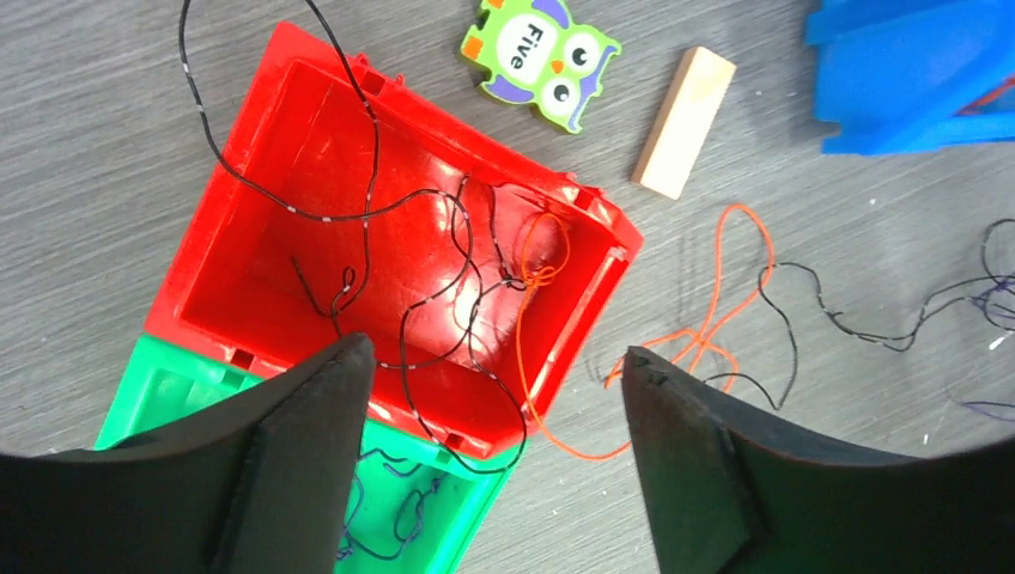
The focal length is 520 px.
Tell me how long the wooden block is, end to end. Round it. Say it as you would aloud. Seven centimetres
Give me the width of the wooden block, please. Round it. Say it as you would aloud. Three centimetres
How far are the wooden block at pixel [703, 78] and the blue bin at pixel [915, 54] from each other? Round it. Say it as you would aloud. Nine centimetres
